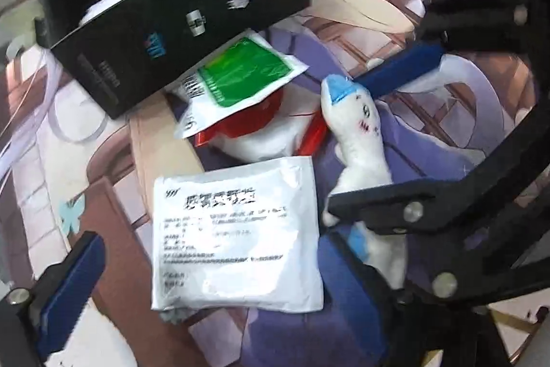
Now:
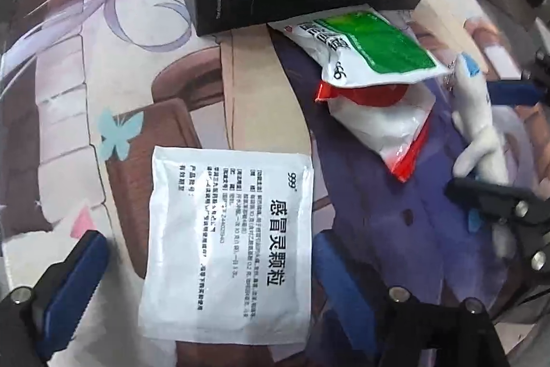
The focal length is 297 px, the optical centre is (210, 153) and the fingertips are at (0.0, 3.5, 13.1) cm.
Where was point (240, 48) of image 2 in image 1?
[143, 119]
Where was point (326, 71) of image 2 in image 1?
[181, 125]
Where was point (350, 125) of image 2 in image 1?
[238, 156]
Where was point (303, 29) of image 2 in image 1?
[183, 85]
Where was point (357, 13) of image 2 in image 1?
[235, 44]
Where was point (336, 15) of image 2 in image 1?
[216, 55]
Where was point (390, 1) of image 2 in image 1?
[273, 13]
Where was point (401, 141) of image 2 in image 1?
[279, 157]
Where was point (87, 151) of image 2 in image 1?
[55, 232]
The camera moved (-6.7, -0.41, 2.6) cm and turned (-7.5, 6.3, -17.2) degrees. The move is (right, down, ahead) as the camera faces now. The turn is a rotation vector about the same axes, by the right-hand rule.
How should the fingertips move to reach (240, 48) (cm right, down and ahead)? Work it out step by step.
In image 1: (143, 119)
Lens distortion: small
Without the rotation = (143, 119) rotated by (7.5, -6.3, 17.2) degrees = (126, 53)
Disparity in x = 126 - 240 = -114 px
Pixels from centre = 126 - 210 = -84 px
Depth = (focal length * move right - pixels from centre * move ahead) / disparity = (297 * (-6.7) - (-84) * 2.6) / (-114) = (-1989.9 - (-218.4)) / (-114) = -1771.5 / (-114) = 15.5 cm
Right of the camera ~ 1.6 cm
Down from the camera ~ -5.8 cm
Offset = (right, down, depth) - fingertips = (1.6, -5.8, 15.5) - (0.0, 3.5, 13.1) = (1.6, -9.3, 2.4) cm
Between the fingers? no
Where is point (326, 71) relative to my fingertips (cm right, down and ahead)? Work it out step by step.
In image 1: (181, 125)
Lens distortion: large, but it has little effect on this depth
Without the rotation = (181, 125) rotated by (7.5, -6.3, 17.2) degrees = (163, 72)
Disparity in x = 163 - 326 = -163 px
Pixels from centre = 163 - 210 = -47 px
Depth = (focal length * move right - pixels from centre * move ahead) / disparity = (297 * (-6.7) - (-47) * 2.6) / (-163) = (-1989.9 - (-122.2)) / (-163) = -1867.7 / (-163) = 11.5 cm
Right of the camera ~ 4.9 cm
Down from the camera ~ -3.5 cm
Offset = (right, down, depth) - fingertips = (4.9, -3.5, 11.5) - (0.0, 3.5, 13.1) = (4.9, -7.0, -1.6) cm
Between the fingers? no
